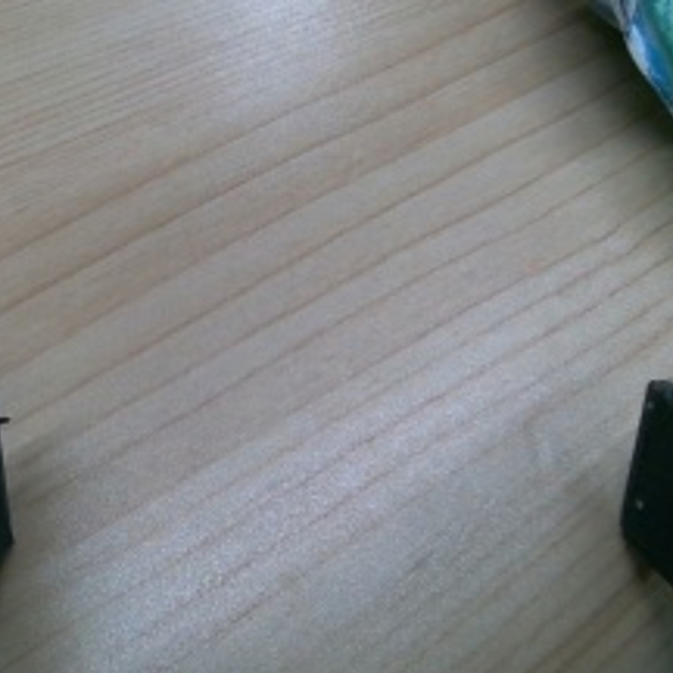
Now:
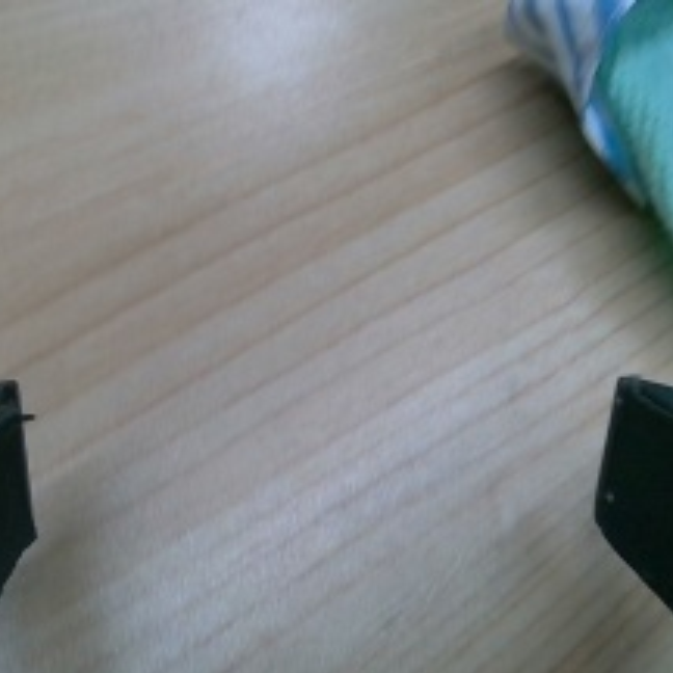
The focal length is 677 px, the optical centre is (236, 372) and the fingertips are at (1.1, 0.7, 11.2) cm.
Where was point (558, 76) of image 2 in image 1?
[596, 3]
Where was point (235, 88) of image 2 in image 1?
[252, 15]
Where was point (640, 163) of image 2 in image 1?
out of view
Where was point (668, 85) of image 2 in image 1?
out of view
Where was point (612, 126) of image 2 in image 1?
[658, 45]
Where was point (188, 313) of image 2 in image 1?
[202, 242]
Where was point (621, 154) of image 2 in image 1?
[668, 74]
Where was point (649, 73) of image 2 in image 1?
out of view
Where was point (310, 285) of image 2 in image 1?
[332, 214]
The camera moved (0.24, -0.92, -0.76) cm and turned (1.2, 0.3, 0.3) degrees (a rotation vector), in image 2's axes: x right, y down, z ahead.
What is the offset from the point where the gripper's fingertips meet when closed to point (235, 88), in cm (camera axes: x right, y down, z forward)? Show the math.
In image 1: (252, 15)
Lens distortion: small
Without the rotation = (252, 15) rotated by (-1.2, -0.3, -0.3) degrees = (246, 33)
Parallax in y = 33 - 88 = -55 px
Pixels from centre = 33 - 372 = -339 px
Depth = (focal length * move down - pixels from centre * move ahead) / parallax = (677 * (-0.92) - (-339) * (-0.76)) / (-55) = (-622.84 - 257.64) / (-55) = -880.48 / (-55) = 16.0 cm
Right of the camera = (x - centre x) * depth / focal length = (235 - 236) * 16.0 / 677 = 0.0 cm
Down from the camera = (y - centre y) * depth / focal length = (88 - 372) * 16.0 / 677 = -6.7 cm
From the fingertips = (right, down, depth) - fingertips = (0.0, -6.7, 16.0) - (1.1, 0.7, 11.2) = (-1.1, -7.4, 4.8) cm
Between the fingers? no
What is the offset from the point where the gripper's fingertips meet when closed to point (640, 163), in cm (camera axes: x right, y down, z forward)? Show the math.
In image 1: out of view, so can't triangulate
Estimated depth: about 12.6 cm
Right of the camera = (x - centre x) * depth / focal length = (640 - 236) * 12.6 / 677 = 7.5 cm
Down from the camera = (y - centre y) * depth / focal length = (163 - 372) * 12.6 / 677 = -3.9 cm
From the fingertips = (right, down, depth) - fingertips = (7.5, -3.9, 12.6) - (1.1, 0.7, 11.2) = (6.4, -4.6, 1.4) cm
Between the fingers? no
